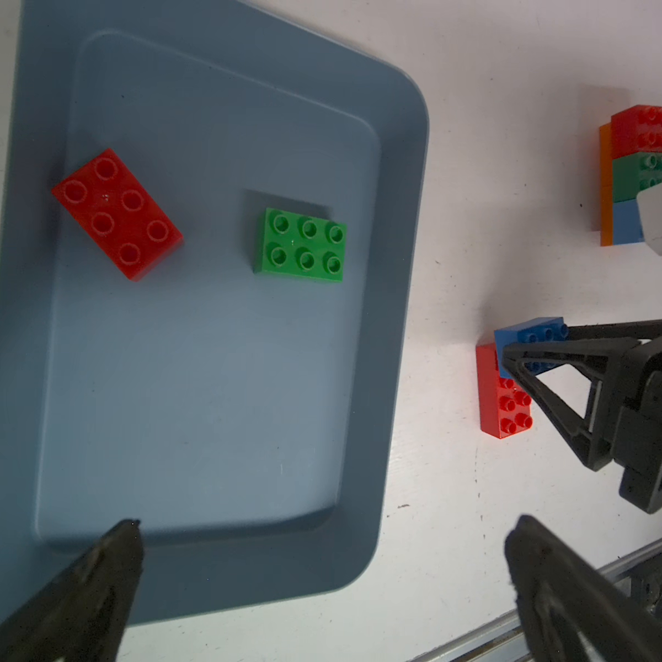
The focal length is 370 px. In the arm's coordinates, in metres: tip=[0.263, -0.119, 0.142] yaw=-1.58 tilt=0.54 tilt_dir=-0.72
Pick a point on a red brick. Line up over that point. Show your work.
Red brick: pixel (117, 213)
Going straight down, the gripper lands at: (245, 401)
Offset right in the picture ≈ -0.060 m
Offset up in the picture ≈ 0.094 m
Picture right, in the arm's axes = (cos(yaw), sin(yaw)) = (cos(-1.58), sin(-1.58)) = (-0.009, -1.000)
Picture up, in the arm's axes = (-sin(yaw), cos(yaw)) = (1.000, -0.009)
Move = offset right × picture right + offset up × picture up = -0.060 × (-0.009, -1.000) + 0.094 × (1.000, -0.009) = (0.095, 0.059) m
Goal = tip + move = (0.263, -0.119) + (0.095, 0.059) = (0.358, -0.060) m
Distance to move = √(0.095² + 0.059²) = 0.112 m
Lined up before moving (within 0.02 m)? 0.112 ≥ 0.02, so no
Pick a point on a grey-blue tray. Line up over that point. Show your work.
Grey-blue tray: pixel (206, 401)
Going straight down, the gripper lands at: (245, 401)
Offset right in the picture ≈ -0.022 m
Offset up in the picture ≈ 0.003 m
Picture right, in the arm's axes = (cos(yaw), sin(yaw)) = (cos(-1.58), sin(-1.58)) = (-0.009, -1.000)
Picture up, in the arm's axes = (-sin(yaw), cos(yaw)) = (1.000, -0.009)
Move = offset right × picture right + offset up × picture up = -0.022 × (-0.009, -1.000) + 0.003 × (1.000, -0.009) = (0.003, 0.022) m
Goal = tip + move = (0.263, -0.119) + (0.003, 0.022) = (0.266, -0.097) m
Distance to move = √(0.003² + 0.022²) = 0.022 m
Lined up before moving (within 0.02 m)? 0.022 ≥ 0.02, so no
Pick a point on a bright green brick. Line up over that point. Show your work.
Bright green brick: pixel (302, 246)
Going straight down, the gripper lands at: (245, 401)
Offset right in the picture ≈ 0.029 m
Offset up in the picture ≈ 0.084 m
Picture right, in the arm's axes = (cos(yaw), sin(yaw)) = (cos(-1.58), sin(-1.58)) = (-0.009, -1.000)
Picture up, in the arm's axes = (-sin(yaw), cos(yaw)) = (1.000, -0.009)
Move = offset right × picture right + offset up × picture up = 0.029 × (-0.009, -1.000) + 0.084 × (1.000, -0.009) = (0.084, -0.030) m
Goal = tip + move = (0.263, -0.119) + (0.084, -0.030) = (0.347, -0.149) m
Distance to move = √(0.084² + (-0.030)²) = 0.089 m
Lined up before moving (within 0.02 m)? 0.089 ≥ 0.02, so no
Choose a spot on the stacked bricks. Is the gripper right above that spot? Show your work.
Stacked bricks: pixel (636, 177)
Going straight down, the gripper lands at: (245, 401)
Offset right in the picture ≈ 0.295 m
Offset up in the picture ≈ 0.144 m
Picture right, in the arm's axes = (cos(yaw), sin(yaw)) = (cos(-1.58), sin(-1.58)) = (-0.009, -1.000)
Picture up, in the arm's axes = (-sin(yaw), cos(yaw)) = (1.000, -0.009)
Move = offset right × picture right + offset up × picture up = 0.295 × (-0.009, -1.000) + 0.144 × (1.000, -0.009) = (0.141, -0.296) m
Goal = tip + move = (0.263, -0.119) + (0.141, -0.296) = (0.404, -0.415) m
Distance to move = √(0.141² + (-0.296)²) = 0.328 m
Lined up (within 0.02 m)? 0.328 ≥ 0.02, so no
